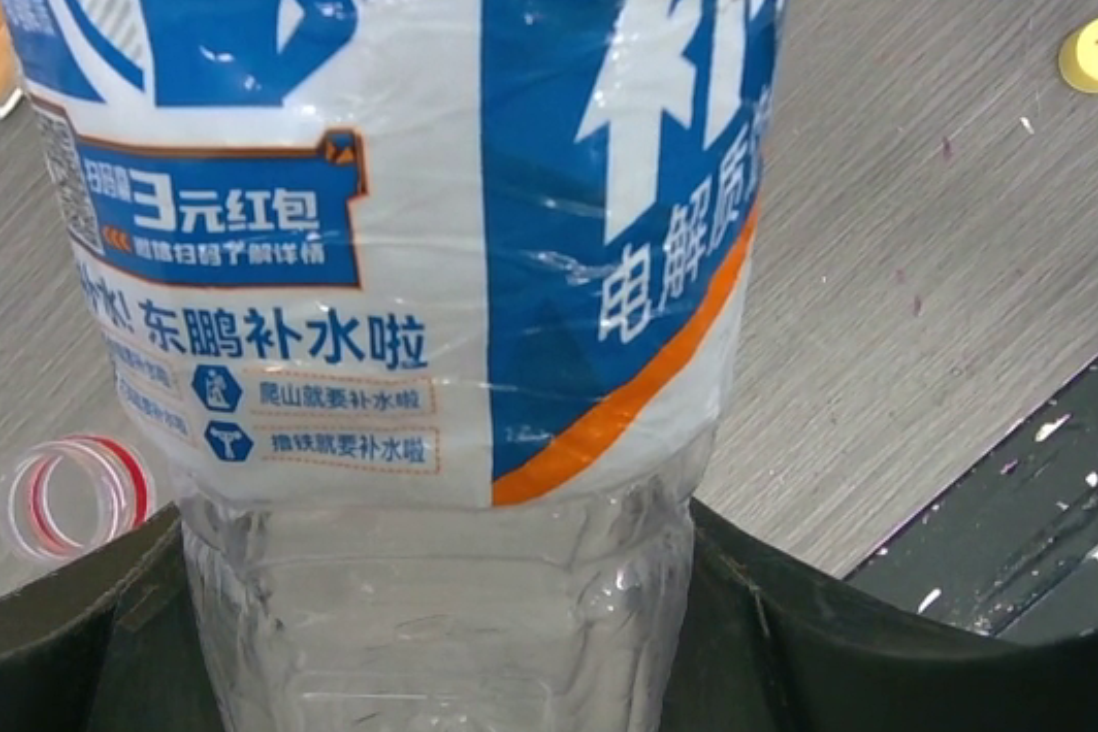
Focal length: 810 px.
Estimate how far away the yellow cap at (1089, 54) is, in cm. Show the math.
Actual size ~ 2.8 cm
Edges: (1089, 25), (1089, 91)
Apparent size = 91 - 25 = 66 px
Distance from the camera = focal length * actual size / apparent size = 810 * 2.8 / 66 = 34.4 cm
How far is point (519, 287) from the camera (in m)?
0.06
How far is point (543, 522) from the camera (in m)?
0.08
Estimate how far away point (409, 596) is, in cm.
8.6
